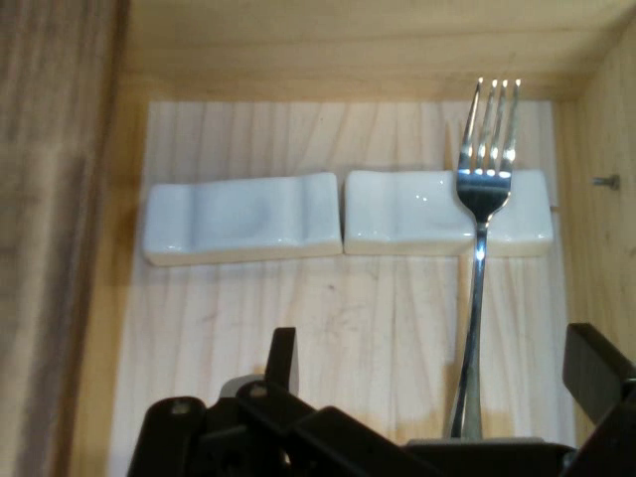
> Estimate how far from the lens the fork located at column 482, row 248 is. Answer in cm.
30.9 centimeters
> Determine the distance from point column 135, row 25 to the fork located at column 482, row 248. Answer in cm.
20.2 centimeters
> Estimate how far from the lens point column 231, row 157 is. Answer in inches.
13.7 inches
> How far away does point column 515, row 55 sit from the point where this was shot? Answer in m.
0.303 meters
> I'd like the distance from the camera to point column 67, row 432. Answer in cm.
21.5 centimeters
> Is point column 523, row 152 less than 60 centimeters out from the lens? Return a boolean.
true
